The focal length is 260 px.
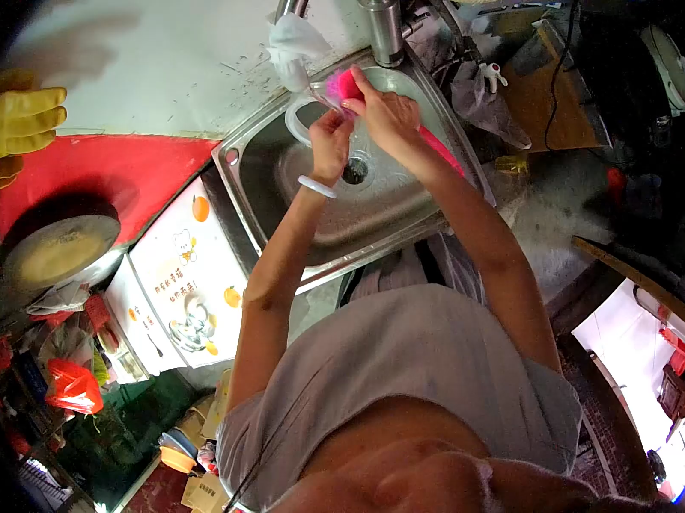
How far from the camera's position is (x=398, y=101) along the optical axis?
29.3cm

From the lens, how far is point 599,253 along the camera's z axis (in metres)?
0.957

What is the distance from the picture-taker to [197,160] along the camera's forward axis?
52.6 centimetres

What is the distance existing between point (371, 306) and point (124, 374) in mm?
1413

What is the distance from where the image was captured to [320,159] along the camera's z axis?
344 millimetres

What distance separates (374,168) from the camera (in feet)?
2.106

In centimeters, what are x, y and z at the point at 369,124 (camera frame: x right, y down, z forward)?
(3.4, -17.1, 30.8)

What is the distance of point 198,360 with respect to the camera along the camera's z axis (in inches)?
30.06

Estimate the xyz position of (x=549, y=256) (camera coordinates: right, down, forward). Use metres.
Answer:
(1.081, -0.002, 1.066)

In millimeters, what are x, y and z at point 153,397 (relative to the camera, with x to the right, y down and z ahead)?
(-1830, 1350, 1762)

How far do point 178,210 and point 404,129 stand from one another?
2.053 ft

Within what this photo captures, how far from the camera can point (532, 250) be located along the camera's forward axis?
1.098m

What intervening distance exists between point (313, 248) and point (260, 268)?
38.8 centimetres

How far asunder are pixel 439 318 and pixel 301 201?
0.232 metres

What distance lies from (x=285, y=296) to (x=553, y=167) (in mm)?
1358

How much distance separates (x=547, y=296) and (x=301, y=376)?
148.5 cm

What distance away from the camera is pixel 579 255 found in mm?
1004

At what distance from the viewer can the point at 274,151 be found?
0.634 metres
